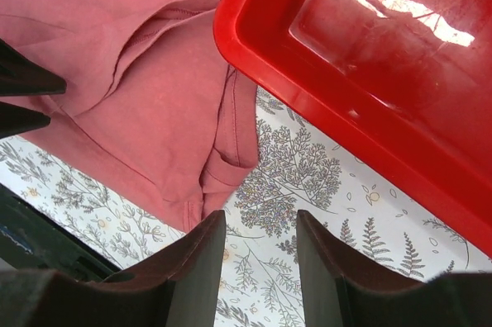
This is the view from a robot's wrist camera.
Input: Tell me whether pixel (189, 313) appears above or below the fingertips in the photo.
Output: below
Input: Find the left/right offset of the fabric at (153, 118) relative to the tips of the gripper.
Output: left by 95 mm
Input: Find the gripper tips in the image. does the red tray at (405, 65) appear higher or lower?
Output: higher
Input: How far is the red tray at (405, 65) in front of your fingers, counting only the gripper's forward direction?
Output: about 112 mm
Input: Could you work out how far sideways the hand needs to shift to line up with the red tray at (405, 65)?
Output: right by 95 mm
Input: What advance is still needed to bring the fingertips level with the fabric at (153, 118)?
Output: about 139 mm
